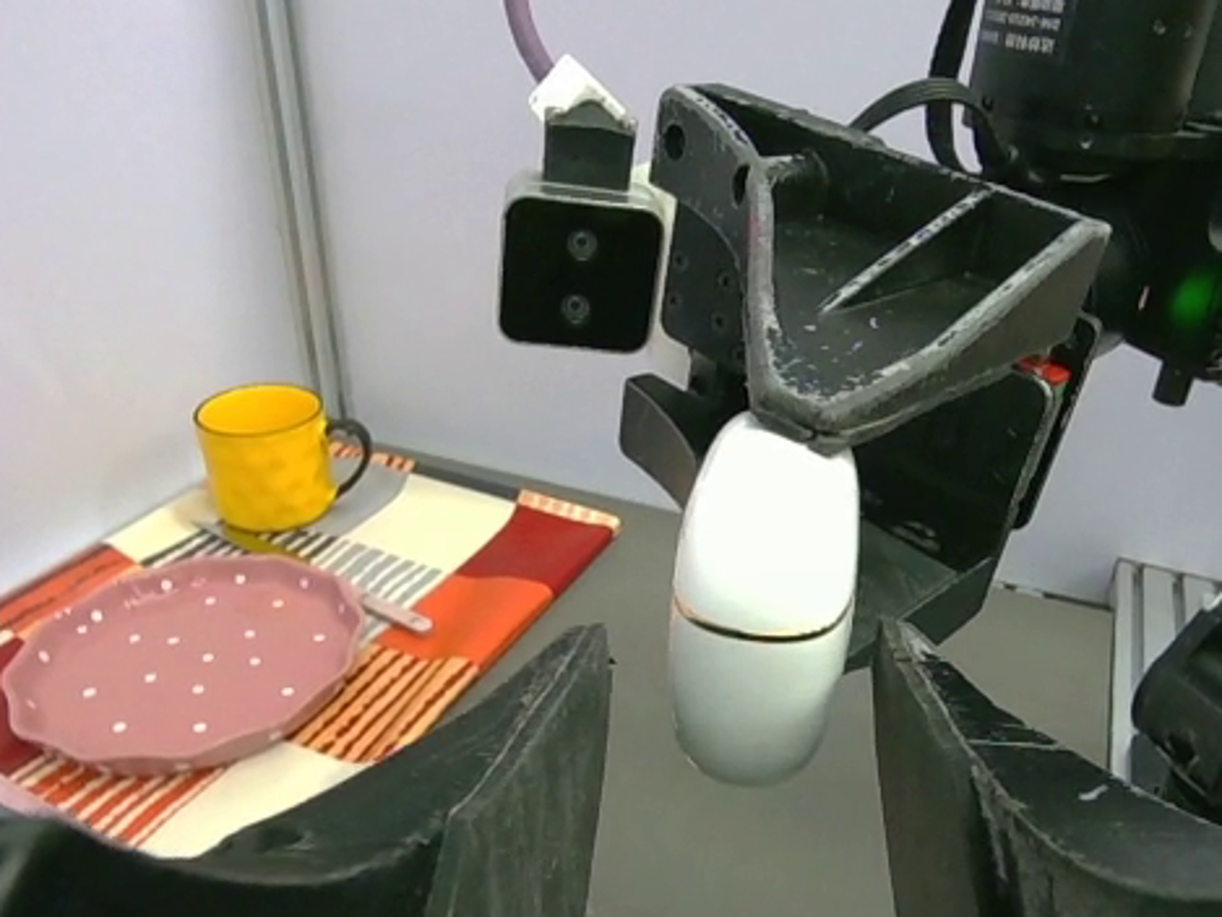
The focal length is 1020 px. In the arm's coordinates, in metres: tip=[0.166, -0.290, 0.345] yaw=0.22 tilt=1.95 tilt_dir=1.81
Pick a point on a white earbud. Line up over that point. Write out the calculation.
White earbud: at (772, 527)
Going straight down, the gripper lands at: (736, 648)
Gap right in the image ≈ 0.004 m
Gap up in the image ≈ -0.015 m (as if seen from straight overhead; perspective puts the point's pixel above the landing spot)
Image right, in the arm's axes = (cos(yaw), sin(yaw)) = (cos(0.22), sin(0.22)) = (0.976, 0.218)
Image up, in the arm's axes = (-sin(yaw), cos(yaw)) = (-0.218, 0.976)
Move = gap right × image right + gap up × image up = 0.004 × (0.976, 0.218) + (-0.015) × (-0.218, 0.976) = (0.007, -0.014) m
New position = tip + move = (0.166, -0.290) + (0.007, -0.014) = (0.173, -0.304) m
Length of the move = √(0.007² + (-0.014)²) = 0.016 m
Already lined up (within 0.02 m)? 0.016 < 0.02, so yes
